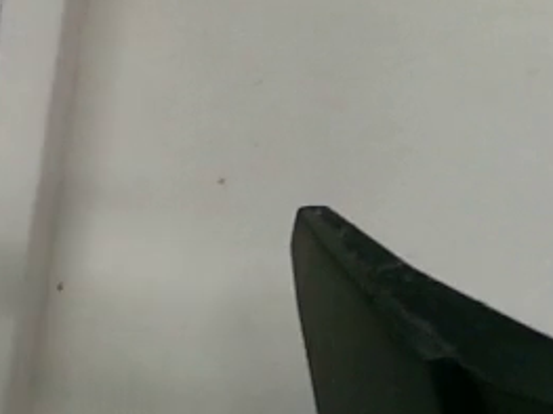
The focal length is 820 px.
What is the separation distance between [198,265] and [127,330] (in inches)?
1.01

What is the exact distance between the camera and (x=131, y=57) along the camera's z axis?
0.213 metres

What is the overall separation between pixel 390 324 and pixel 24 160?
109 mm

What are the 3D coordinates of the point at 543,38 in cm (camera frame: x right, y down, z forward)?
(7.3, -4.7, 23.5)

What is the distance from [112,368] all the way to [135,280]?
24mm

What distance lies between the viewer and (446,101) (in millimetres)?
232

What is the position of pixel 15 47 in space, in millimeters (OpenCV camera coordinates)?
(-58, -36, 176)

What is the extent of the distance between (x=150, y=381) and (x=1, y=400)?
49 millimetres

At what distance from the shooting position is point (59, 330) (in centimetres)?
20.7

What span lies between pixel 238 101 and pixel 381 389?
13.3cm

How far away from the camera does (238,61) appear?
8.73 inches

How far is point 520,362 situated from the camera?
83 mm

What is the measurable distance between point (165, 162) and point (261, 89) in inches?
1.30

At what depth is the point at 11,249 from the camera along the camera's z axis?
0.178 meters

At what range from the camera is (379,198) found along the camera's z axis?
230mm

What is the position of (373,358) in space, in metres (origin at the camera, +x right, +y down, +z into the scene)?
(0.011, 0.018, 0.103)

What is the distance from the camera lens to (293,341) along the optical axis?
227mm

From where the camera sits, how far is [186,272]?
221 millimetres
